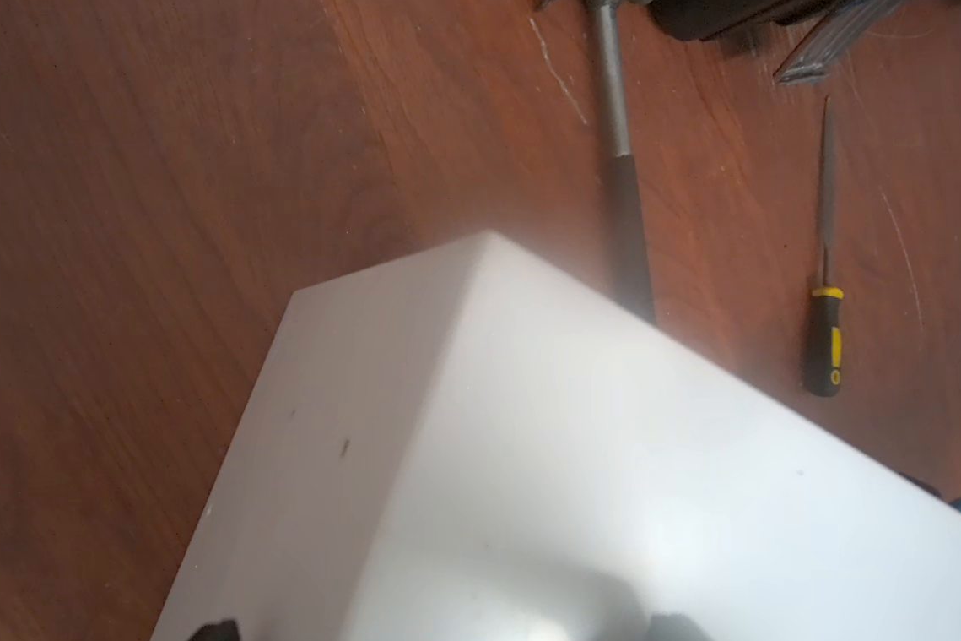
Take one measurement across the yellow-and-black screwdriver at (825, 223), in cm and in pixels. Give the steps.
True size ≈ 16.8 cm
Edge pixels: (821, 396), (828, 99)
Size in pixels = √((828 − 821)² + (396 − 99)²) = 297 px
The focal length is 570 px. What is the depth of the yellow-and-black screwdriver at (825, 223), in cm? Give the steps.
Distance = focal length × true size / size in pixels = 570 × 16.8 / 297 = 32.2 cm
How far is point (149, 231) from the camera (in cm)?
18.9
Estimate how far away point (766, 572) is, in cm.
10.8
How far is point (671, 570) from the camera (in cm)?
10.0
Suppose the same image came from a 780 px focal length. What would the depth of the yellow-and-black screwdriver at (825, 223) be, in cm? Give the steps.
Distance = focal length × true size / size in pixels = 780 × 16.8 / 297 = 44.1 cm
